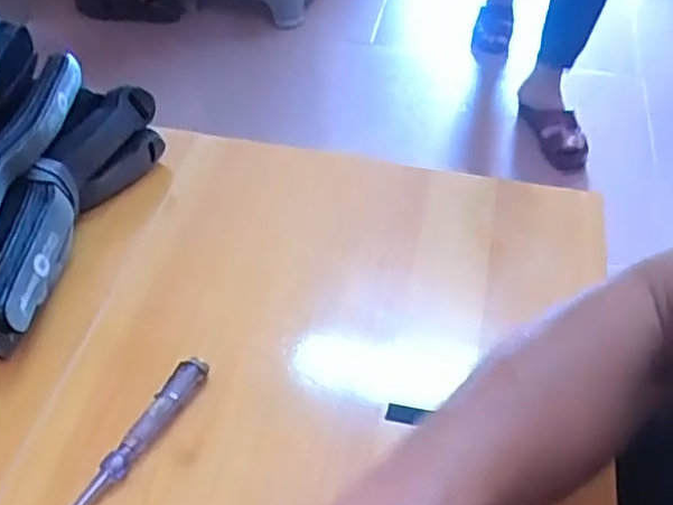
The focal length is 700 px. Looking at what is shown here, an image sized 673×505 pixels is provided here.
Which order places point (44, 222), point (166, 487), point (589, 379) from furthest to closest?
point (44, 222), point (166, 487), point (589, 379)

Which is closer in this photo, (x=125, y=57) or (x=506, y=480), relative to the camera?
(x=506, y=480)

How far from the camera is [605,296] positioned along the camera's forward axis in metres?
0.29

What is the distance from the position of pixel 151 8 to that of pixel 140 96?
4.356ft

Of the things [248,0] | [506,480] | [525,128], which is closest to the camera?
[506,480]

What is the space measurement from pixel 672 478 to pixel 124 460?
377 millimetres

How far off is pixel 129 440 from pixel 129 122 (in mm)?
223

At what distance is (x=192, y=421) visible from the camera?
374 millimetres

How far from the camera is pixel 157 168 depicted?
20.21 inches

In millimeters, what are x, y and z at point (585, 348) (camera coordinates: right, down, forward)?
(100, 39, 278)

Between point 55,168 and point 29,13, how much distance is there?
1.50m

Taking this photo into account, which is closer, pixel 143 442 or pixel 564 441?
pixel 564 441

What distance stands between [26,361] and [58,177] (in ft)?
0.38

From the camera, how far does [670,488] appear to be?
487 millimetres

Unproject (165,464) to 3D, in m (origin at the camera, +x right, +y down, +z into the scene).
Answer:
(-0.088, 0.109, 0.357)

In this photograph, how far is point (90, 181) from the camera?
1.540ft

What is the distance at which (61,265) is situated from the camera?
17.14 inches

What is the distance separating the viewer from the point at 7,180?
0.41 metres

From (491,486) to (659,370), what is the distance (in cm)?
9.2

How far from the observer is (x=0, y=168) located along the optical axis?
410 mm

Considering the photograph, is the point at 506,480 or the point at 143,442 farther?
the point at 143,442

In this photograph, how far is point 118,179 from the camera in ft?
1.59

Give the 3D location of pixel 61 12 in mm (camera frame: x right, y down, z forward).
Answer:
(-657, -571, 1729)
